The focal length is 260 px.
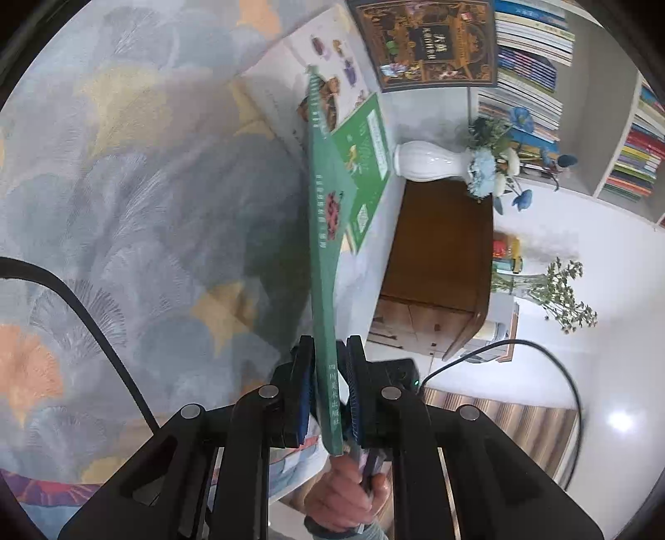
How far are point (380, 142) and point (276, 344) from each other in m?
0.34

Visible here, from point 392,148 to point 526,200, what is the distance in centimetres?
33.4

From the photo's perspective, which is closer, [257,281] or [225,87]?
[225,87]

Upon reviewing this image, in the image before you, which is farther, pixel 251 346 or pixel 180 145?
pixel 251 346

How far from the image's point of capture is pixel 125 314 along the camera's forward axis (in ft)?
0.31

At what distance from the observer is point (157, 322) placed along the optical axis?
0.11m

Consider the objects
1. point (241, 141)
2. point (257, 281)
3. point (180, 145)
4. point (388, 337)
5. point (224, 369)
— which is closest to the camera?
point (180, 145)

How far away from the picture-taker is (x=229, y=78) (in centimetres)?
11.6

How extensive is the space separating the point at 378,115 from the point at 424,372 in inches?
65.91

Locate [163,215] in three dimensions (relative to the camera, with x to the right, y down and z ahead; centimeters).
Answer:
(-8.5, -3.1, 10.8)

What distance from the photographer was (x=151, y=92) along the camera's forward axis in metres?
0.08

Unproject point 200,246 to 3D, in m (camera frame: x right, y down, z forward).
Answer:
(-0.074, -0.018, 0.133)

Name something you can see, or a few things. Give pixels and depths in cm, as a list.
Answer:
- white vase (428,162): 46.0 cm
- tablecloth (146,208): 9.8 cm

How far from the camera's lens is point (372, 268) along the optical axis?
1.479 feet

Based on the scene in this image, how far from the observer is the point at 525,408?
3.996ft

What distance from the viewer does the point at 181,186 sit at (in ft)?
0.37

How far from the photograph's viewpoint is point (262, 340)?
19.8 cm

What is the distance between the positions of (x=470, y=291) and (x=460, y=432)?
19.12 inches
